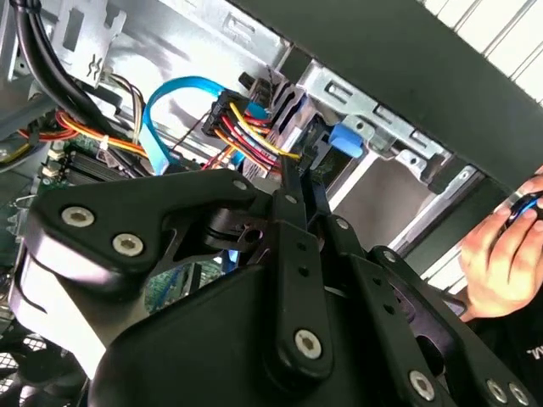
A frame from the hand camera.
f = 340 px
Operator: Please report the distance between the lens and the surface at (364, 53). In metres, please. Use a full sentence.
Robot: The distance from the camera to the surface at (364, 53) is 0.128 metres.
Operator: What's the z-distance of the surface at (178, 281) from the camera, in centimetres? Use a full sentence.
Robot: Measured from the camera, the surface at (178, 281) is 36.1 centimetres away.
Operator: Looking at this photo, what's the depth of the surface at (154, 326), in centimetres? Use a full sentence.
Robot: The surface at (154, 326) is at a depth of 6.1 centimetres.
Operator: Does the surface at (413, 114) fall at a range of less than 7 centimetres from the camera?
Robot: nope
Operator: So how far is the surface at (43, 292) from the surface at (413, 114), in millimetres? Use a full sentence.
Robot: Between the surface at (43, 292) and the surface at (413, 114), the distance is 142 millimetres.
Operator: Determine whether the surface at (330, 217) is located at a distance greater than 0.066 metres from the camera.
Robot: yep
